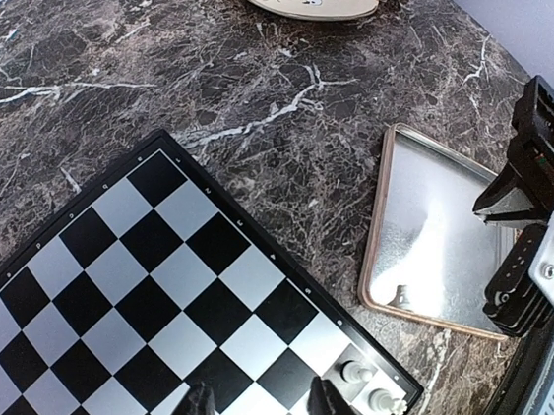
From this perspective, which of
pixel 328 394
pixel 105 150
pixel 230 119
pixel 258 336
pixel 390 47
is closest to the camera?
pixel 328 394

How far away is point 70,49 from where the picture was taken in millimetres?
263

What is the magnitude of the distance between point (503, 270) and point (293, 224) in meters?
0.15

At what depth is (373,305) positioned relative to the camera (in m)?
0.24

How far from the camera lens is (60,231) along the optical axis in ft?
0.64

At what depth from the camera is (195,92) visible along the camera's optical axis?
0.27 metres

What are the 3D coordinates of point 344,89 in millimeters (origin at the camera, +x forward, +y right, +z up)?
(313, 67, 114)

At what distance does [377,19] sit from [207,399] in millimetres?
438

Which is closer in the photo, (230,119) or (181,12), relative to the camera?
(230,119)

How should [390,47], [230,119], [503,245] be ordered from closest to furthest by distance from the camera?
[230,119] < [503,245] < [390,47]

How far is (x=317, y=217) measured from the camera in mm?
260

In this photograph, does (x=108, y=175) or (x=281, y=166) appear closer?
(x=108, y=175)

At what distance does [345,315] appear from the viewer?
0.22 meters

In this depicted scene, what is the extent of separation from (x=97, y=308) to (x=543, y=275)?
0.791 feet

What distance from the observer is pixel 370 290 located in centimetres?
24.7

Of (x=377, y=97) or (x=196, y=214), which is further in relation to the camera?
(x=377, y=97)

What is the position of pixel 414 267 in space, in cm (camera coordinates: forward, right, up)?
(26.3, 11.5, -4.9)

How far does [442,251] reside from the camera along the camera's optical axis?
275 millimetres

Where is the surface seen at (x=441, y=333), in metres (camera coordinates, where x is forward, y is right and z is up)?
(0.252, 0.142, -0.106)

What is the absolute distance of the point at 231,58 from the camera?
296mm

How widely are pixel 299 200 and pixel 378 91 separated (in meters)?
0.15

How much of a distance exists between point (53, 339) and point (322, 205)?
0.717 ft

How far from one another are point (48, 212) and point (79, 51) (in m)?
0.17
